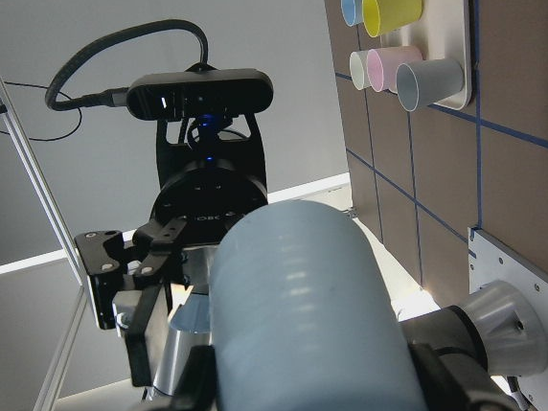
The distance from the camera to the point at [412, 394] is 0.11 meters.
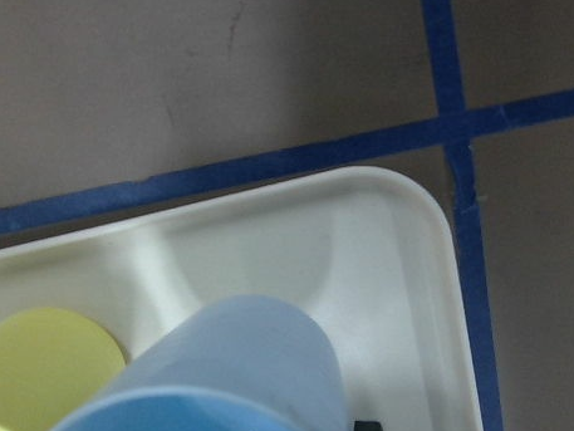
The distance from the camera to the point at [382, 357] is 0.23 meters.
